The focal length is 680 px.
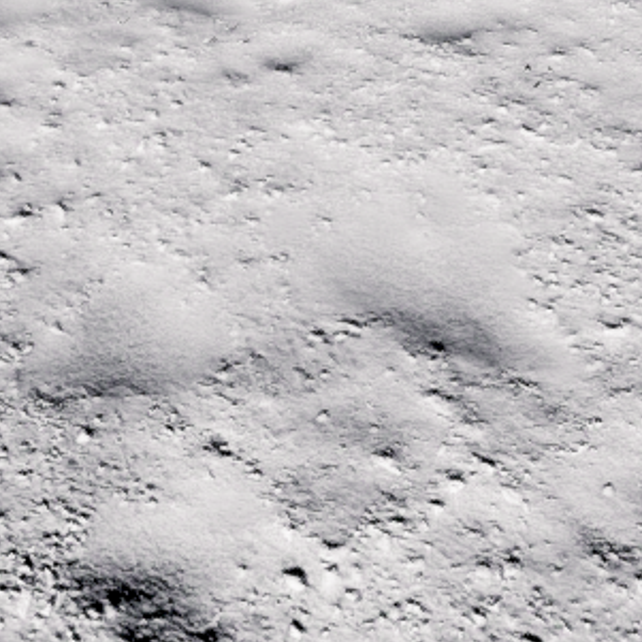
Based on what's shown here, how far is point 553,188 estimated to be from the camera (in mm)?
4378

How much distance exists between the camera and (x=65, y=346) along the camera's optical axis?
353 cm

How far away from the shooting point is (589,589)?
8.85 ft

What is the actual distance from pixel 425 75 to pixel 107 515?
3.96 m

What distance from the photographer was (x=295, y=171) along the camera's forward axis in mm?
4522

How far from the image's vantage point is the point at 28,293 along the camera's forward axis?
12.4 feet

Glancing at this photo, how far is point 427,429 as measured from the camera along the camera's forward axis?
3.20 metres

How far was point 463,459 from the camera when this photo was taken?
10.2 feet

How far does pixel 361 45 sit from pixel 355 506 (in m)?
3.99

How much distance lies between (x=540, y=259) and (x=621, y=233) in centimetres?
56

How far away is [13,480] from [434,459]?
1899mm

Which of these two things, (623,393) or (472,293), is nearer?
(623,393)

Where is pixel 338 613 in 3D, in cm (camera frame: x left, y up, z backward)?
(-7, -116, -263)

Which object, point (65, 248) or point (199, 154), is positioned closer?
point (65, 248)

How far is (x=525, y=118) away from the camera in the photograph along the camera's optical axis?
489cm

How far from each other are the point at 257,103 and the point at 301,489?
312 centimetres

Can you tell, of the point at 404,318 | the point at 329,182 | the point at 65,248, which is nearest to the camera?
the point at 404,318

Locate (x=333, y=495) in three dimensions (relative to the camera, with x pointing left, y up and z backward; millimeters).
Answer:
(-55, -780, -2969)

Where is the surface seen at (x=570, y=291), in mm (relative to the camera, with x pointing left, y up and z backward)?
(-1384, 153, -3822)

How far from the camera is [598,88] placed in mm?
5130

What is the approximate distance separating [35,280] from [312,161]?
191 centimetres

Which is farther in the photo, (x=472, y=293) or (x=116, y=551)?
(x=472, y=293)

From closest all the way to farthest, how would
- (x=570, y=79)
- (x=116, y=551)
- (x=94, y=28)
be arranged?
(x=116, y=551)
(x=570, y=79)
(x=94, y=28)
